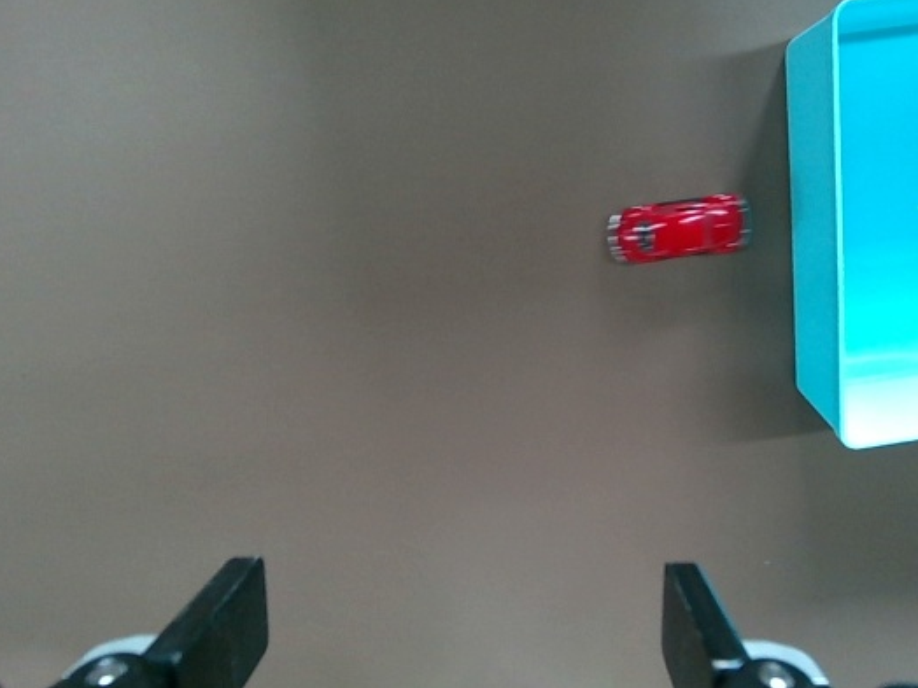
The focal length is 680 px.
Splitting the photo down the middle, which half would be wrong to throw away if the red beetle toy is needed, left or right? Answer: Right
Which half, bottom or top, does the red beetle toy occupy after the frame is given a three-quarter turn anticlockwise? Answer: Bottom
